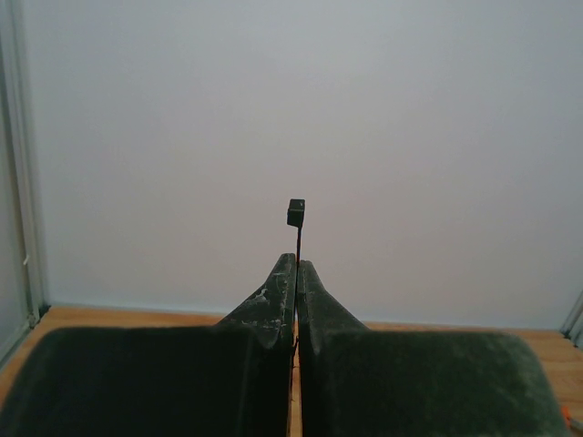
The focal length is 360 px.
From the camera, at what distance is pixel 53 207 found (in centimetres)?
58.9

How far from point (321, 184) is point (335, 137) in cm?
8.6

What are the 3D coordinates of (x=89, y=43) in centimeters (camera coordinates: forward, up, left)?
(49.8, 25.3, 29.4)

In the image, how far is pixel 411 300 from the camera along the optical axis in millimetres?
777

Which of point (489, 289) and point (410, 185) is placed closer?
point (410, 185)

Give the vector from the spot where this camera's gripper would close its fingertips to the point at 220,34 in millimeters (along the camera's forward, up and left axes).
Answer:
(364, 292, 110)

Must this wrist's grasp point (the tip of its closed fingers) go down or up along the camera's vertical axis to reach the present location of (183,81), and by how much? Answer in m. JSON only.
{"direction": "up", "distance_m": 0.230}

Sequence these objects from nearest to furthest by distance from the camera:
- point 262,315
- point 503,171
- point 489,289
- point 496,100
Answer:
point 262,315 → point 496,100 → point 503,171 → point 489,289

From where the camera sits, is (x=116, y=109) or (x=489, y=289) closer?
(x=116, y=109)

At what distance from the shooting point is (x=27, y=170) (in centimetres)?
54.2

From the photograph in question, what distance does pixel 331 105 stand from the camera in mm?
577

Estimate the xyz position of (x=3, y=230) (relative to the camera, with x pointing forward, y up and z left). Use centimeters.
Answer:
(53.1, -1.4, 44.4)

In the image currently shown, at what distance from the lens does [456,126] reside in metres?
0.623

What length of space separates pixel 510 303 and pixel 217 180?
2.373 ft

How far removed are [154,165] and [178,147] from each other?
50mm

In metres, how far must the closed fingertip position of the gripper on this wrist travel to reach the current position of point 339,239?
0.544

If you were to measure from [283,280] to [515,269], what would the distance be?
83.8 cm

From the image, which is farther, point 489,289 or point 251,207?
point 489,289

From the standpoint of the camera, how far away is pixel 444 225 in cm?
70.9

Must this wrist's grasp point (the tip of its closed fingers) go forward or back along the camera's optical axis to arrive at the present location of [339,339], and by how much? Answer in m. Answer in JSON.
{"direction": "back", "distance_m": 0.114}

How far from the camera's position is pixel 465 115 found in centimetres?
61.6

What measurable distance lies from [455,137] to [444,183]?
0.088 metres

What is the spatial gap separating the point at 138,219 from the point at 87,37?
284 mm

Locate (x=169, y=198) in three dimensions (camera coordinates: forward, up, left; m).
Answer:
(0.608, 0.041, 0.217)

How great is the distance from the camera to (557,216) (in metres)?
0.745

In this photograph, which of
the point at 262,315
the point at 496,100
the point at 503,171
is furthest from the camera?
the point at 503,171

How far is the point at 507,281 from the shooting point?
799 millimetres
